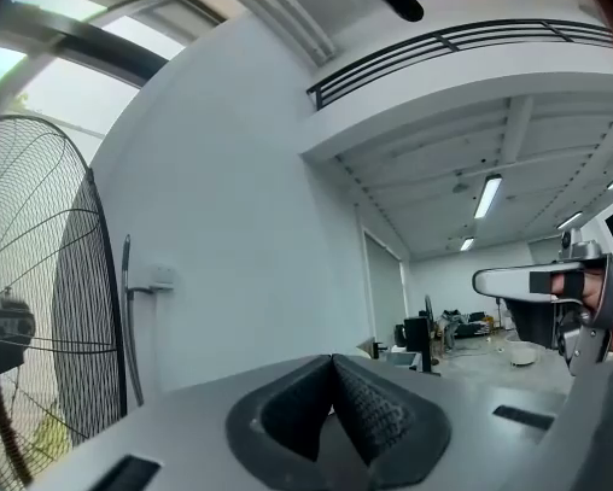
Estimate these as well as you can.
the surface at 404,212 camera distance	322.3 centimeters.
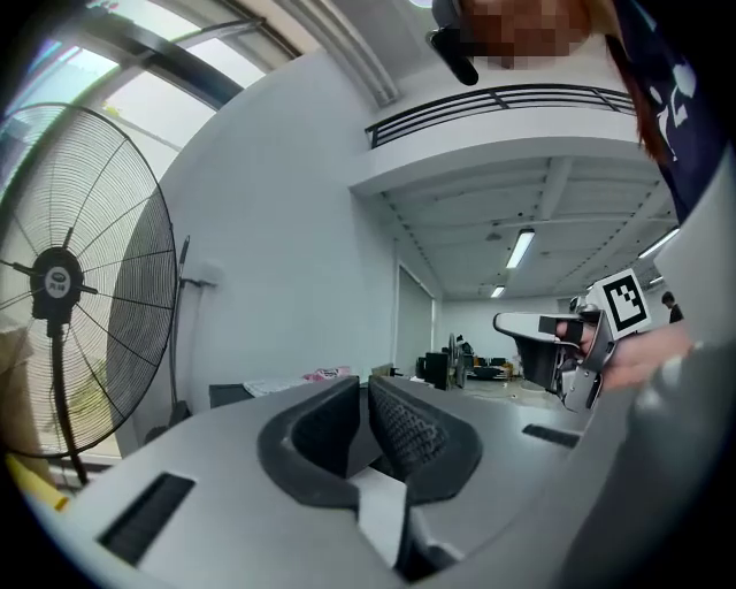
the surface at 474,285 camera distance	498.0 centimeters.
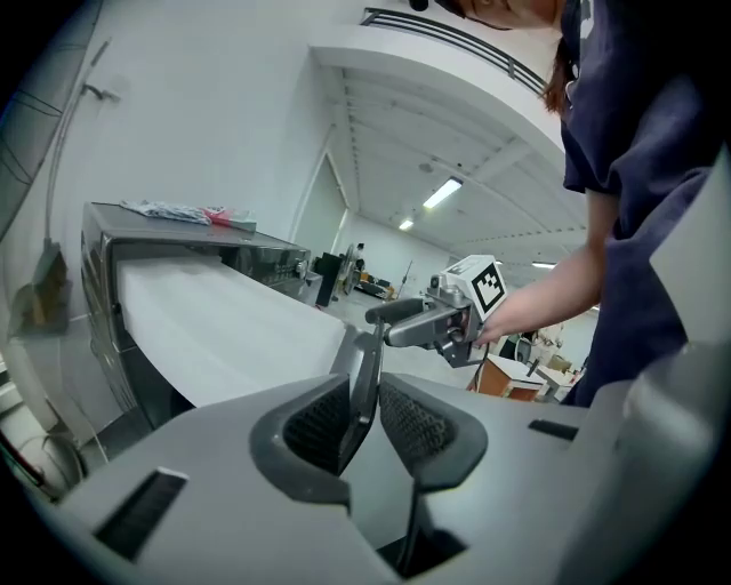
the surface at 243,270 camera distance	30.7 centimeters.
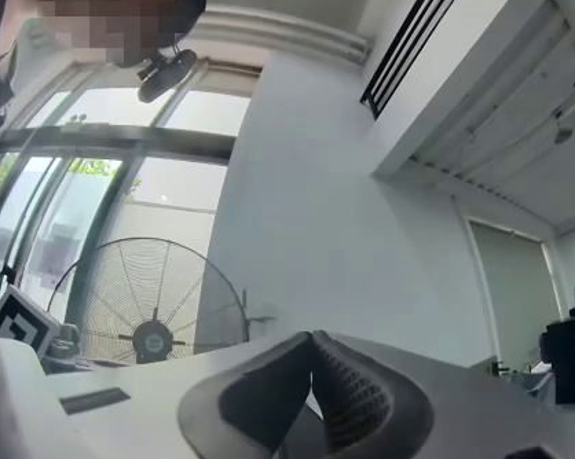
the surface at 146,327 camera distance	71.6 centimeters.
